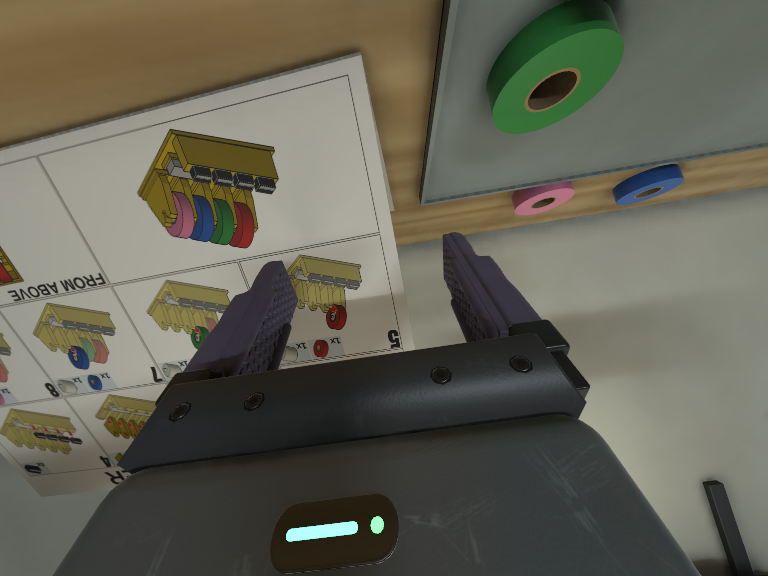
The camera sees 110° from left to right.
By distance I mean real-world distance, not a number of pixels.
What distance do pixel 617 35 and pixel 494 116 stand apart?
61 millimetres

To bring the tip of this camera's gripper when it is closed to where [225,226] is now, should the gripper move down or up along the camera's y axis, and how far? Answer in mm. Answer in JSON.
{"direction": "up", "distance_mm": 30}

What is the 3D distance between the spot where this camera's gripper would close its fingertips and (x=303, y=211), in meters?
0.060

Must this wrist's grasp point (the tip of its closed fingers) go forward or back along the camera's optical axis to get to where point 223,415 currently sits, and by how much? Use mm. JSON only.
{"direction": "back", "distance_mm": 93}

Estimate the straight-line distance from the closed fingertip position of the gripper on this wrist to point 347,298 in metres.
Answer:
0.047

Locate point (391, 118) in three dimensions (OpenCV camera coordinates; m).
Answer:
(0.005, -0.123, 0.195)

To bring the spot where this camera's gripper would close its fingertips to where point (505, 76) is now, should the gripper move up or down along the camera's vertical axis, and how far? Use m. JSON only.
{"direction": "up", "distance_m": 0.106}

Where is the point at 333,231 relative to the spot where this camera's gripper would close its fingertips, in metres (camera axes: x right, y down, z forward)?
(-0.023, -0.026, 0.024)

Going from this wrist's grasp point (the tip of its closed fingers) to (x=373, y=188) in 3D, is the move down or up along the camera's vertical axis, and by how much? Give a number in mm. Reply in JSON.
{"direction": "up", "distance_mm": 51}

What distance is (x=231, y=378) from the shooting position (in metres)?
0.069

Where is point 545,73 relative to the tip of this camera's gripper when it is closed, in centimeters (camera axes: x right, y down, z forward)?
(9.8, -10.6, -0.6)

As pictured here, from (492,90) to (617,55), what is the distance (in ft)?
0.201

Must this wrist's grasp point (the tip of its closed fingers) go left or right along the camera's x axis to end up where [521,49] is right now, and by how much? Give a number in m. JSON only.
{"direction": "right", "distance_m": 0.082}

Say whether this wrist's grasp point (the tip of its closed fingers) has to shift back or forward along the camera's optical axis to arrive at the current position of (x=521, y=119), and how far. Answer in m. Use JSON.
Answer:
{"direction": "forward", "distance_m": 0.025}

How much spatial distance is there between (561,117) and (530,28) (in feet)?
0.214

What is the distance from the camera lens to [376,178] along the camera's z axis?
0.164 meters

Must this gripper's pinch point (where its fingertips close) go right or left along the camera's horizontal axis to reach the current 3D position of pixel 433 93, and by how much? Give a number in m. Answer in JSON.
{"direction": "right", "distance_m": 0.042}

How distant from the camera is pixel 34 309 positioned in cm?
20.7

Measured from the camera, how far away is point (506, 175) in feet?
0.922

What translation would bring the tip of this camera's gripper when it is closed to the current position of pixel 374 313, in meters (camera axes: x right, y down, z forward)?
(0.003, 0.029, 0.043)
